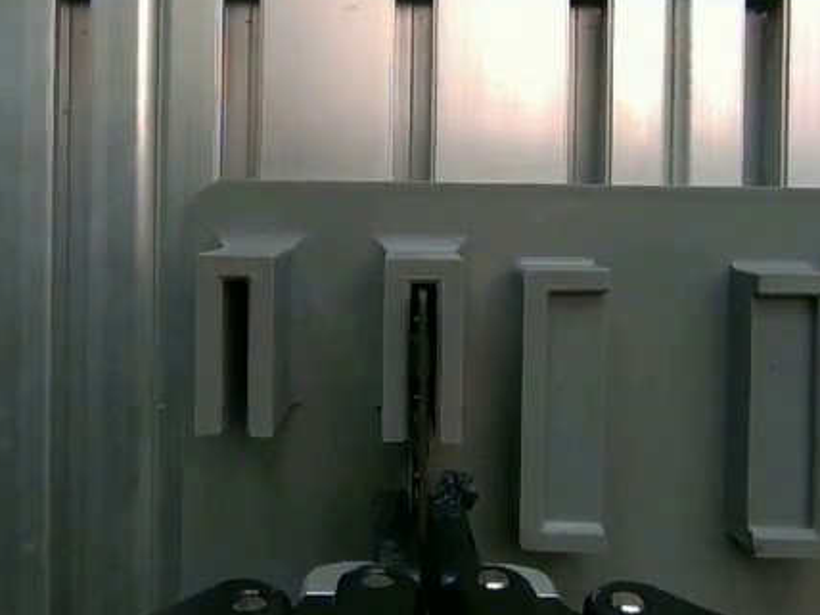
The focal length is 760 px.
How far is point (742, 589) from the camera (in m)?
0.164
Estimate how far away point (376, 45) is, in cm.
17.2
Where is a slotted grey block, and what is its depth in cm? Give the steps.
Position in the image: (786, 311)
Edge pixels: (784, 261), (784, 556)
Size in the image = 556 - 261 = 295 px
Physical size ≈ 6.0 cm
Distance = focal length * physical size / size in the image = 760 * 6.0 / 295 = 15.5 cm
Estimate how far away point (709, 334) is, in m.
0.164
